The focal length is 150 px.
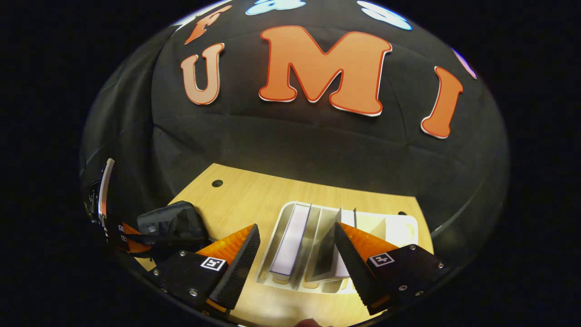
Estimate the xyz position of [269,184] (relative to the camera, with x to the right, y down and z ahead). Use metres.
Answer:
(-0.099, 0.081, 0.639)

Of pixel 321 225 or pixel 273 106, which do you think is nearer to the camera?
pixel 321 225

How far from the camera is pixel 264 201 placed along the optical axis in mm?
545

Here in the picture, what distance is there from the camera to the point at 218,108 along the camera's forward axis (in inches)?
18.77

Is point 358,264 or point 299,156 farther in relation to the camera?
point 299,156

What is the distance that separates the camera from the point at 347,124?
15.52 inches

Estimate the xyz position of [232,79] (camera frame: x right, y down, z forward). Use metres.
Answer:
(-0.201, -0.337, 0.376)

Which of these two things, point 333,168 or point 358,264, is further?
point 333,168

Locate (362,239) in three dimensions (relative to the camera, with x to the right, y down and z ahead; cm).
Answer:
(6.3, 7.1, 10.4)

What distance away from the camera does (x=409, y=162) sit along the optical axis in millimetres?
405

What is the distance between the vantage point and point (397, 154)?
0.403 metres

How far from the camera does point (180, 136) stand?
65.9 cm

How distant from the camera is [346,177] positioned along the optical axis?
1.826 feet

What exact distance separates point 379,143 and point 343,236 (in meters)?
0.396

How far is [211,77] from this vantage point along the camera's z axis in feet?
1.241

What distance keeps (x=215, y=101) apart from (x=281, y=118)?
0.283 metres

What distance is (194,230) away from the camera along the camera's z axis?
1.108ft

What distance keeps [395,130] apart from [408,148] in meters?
0.100

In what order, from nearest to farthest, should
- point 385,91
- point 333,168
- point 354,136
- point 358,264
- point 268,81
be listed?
1. point 358,264
2. point 385,91
3. point 268,81
4. point 354,136
5. point 333,168

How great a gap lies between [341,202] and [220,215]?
469 millimetres

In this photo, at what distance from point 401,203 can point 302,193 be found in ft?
1.552

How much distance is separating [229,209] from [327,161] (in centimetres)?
41.9

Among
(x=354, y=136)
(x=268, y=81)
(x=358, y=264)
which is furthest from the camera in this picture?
(x=354, y=136)
